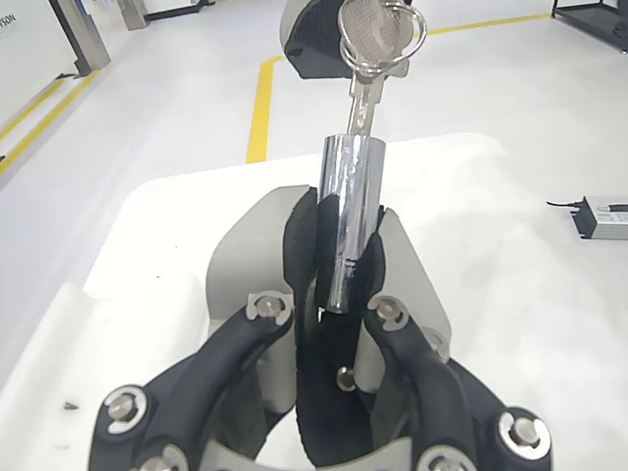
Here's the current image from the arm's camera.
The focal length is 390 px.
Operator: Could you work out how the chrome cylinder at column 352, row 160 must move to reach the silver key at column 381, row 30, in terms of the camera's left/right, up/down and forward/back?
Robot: right: 0.5 inches, up: 1.9 inches, forward: 0.6 inches
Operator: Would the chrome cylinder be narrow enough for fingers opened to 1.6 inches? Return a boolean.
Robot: true
